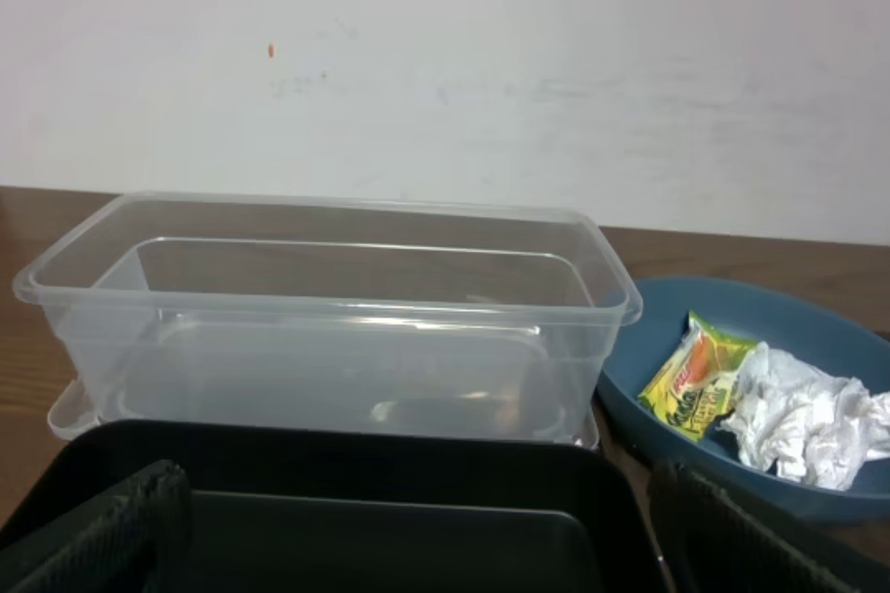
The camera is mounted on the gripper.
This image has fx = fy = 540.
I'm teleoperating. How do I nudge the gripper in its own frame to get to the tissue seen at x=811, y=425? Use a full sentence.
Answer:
It's 22.7 cm right, 12.9 cm down and 17.2 cm forward in the gripper's frame.
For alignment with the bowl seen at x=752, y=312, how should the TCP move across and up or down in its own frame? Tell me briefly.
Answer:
The gripper should go 24.9 cm right and 11.2 cm down.
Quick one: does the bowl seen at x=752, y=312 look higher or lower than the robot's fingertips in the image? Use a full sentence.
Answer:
In the image, the bowl seen at x=752, y=312 appears higher than the robot's fingertips.
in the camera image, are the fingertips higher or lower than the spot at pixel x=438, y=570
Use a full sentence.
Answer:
The fingertips are higher in the camera image.
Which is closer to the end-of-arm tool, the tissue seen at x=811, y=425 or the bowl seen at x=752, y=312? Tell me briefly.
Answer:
The tissue.
